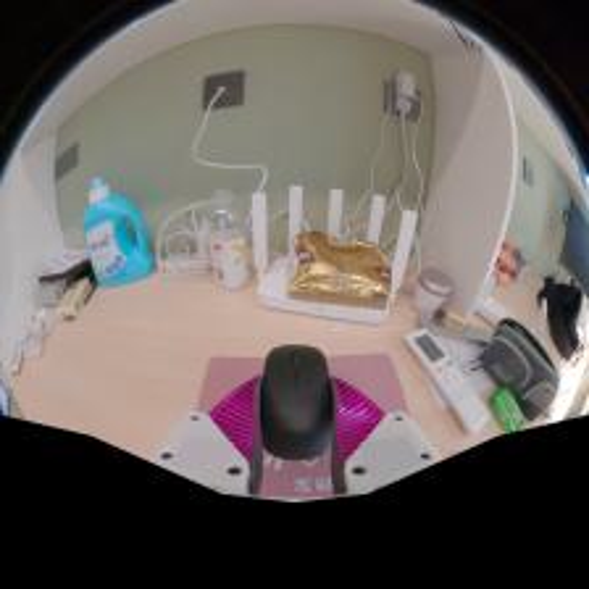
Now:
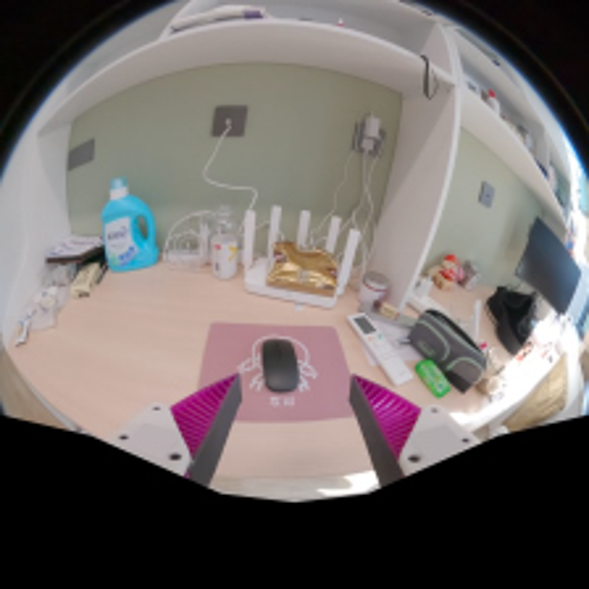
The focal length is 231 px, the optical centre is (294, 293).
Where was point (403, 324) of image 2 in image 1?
[470, 339]
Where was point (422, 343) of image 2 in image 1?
[498, 366]
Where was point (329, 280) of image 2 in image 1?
[380, 285]
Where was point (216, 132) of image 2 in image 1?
[207, 104]
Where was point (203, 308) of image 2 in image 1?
[201, 335]
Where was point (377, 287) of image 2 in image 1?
[438, 291]
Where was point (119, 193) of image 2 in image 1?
[99, 194]
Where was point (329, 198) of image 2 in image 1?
[365, 173]
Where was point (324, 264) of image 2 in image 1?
[371, 262]
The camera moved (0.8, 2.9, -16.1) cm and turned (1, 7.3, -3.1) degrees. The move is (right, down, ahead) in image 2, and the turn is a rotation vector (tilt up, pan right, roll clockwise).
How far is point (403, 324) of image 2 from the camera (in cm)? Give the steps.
Match in image 1: (470, 339)
Lens distortion: too large to triangulate
Depth ≈ 50.5 cm
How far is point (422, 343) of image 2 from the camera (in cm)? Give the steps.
Match in image 1: (498, 366)
Lens distortion: too large to triangulate
Depth ≈ 42.4 cm
